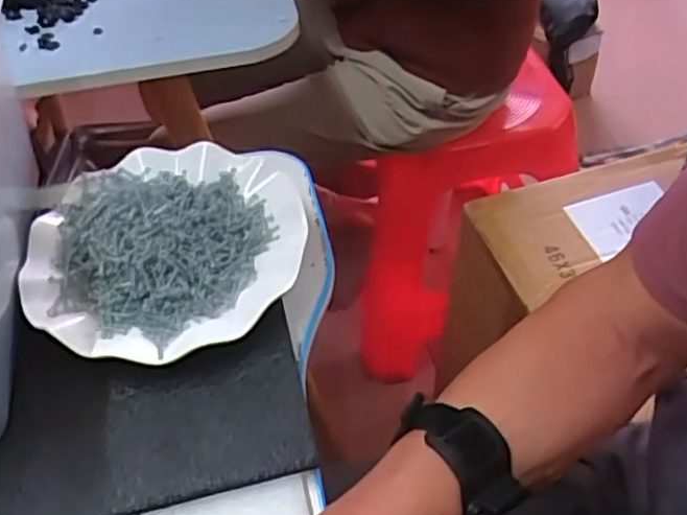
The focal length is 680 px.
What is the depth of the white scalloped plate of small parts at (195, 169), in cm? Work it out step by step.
Opposite edges: (27, 249), (305, 249)
True span ≈ 18.5 cm
Span in the image = 305 − 27 = 278 px
Depth = focal length × true span ÷ span in the image = 680 × 18.5 ÷ 278 = 45.3 cm
